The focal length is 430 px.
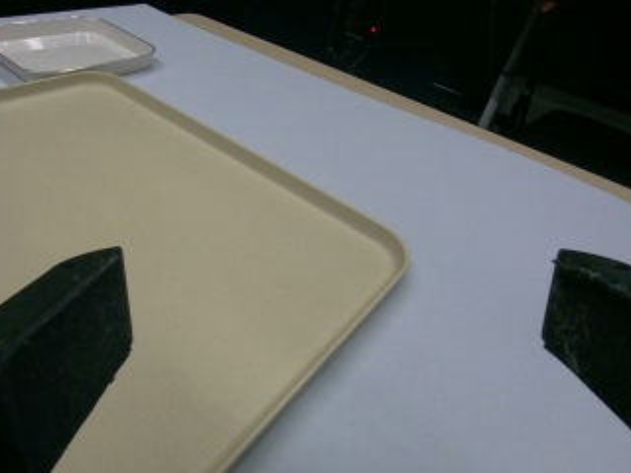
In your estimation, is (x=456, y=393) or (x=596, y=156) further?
(x=596, y=156)

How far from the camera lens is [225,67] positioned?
0.533 metres

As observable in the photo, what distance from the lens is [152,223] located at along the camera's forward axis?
0.287 m

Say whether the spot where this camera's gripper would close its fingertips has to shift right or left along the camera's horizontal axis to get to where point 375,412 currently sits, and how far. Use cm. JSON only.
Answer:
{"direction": "right", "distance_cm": 2.5}

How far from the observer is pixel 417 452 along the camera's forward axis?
0.656 feet

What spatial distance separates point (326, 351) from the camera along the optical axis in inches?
8.62

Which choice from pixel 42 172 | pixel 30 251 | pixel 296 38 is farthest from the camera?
pixel 296 38

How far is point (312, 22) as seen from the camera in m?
1.972

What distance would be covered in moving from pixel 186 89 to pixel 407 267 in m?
0.327

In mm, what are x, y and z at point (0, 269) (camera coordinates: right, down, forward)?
(-179, 19, 236)

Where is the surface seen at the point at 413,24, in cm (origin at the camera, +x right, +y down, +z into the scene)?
(41.6, -90.5, 183.8)

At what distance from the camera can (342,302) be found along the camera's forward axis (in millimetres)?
261

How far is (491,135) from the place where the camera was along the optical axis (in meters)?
0.515

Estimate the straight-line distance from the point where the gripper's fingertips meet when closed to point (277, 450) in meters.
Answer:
0.120

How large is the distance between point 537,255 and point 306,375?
0.225 metres

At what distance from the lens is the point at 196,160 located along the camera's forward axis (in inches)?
13.92

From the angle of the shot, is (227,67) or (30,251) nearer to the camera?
(30,251)

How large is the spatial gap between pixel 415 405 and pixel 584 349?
15.2cm

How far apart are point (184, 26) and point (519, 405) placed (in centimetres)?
65.3

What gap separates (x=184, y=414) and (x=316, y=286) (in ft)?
0.357

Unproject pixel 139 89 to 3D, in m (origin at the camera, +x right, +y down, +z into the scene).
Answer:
(-0.172, -0.143, 0.410)

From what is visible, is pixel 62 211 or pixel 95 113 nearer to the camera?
pixel 62 211

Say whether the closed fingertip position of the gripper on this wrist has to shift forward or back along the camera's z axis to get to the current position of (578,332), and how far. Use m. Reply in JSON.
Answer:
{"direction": "back", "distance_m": 0.031}

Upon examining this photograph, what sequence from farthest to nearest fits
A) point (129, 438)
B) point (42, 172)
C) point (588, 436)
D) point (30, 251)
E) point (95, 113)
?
point (95, 113)
point (42, 172)
point (30, 251)
point (588, 436)
point (129, 438)

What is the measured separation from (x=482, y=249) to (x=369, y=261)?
97 millimetres

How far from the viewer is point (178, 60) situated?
52.8 centimetres

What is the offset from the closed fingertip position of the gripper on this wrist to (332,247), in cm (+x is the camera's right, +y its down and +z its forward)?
(0.7, 0.1, 18.6)
